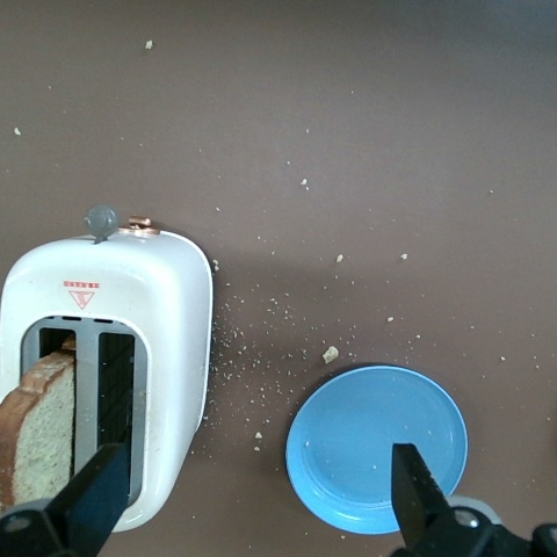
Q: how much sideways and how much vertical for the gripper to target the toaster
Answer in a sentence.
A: Lining up the fingers on the toaster means moving them 102 millimeters to the left and 45 millimeters up.
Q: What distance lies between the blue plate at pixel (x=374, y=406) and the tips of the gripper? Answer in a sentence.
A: The straight-line distance between the gripper tips and the blue plate is 354 millimeters.
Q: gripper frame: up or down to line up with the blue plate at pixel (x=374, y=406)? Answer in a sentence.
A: For pointing at the blue plate at pixel (x=374, y=406), the required vertical shift in the gripper's own frame is down.
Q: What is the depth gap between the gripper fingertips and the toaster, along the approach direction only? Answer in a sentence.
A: Ignoring sideways offset, the toaster is ahead of the fingertips along the tool axis by 149 millimeters.
